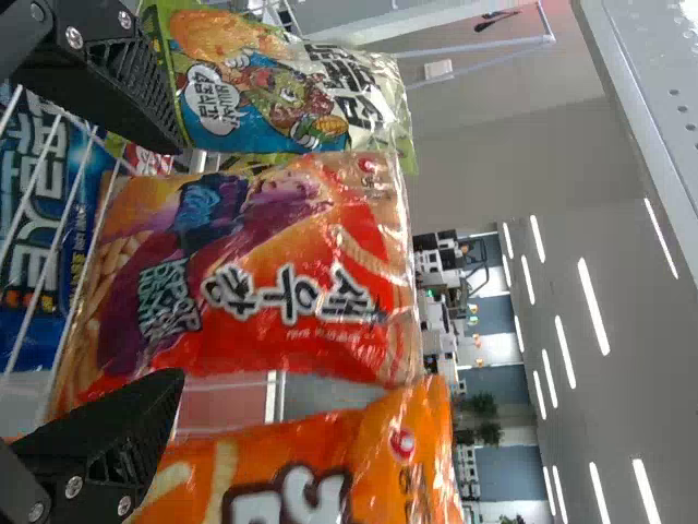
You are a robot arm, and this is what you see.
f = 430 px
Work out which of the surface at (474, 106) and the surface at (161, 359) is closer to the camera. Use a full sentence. Comparing the surface at (474, 106) and the surface at (161, 359), the smaller distance from the camera belongs to the surface at (161, 359).
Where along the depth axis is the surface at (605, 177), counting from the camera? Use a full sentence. Relative to the camera, the surface at (605, 177) sits at a depth of 2.01 m.
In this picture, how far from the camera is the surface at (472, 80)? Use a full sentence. The distance from the camera to the surface at (472, 80) comes out to 1.81 m.
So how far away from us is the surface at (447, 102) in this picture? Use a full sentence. The surface at (447, 102) appears at a camera distance of 1.83 m.
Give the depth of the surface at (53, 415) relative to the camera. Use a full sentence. The camera is separated from the surface at (53, 415) by 0.23 m.
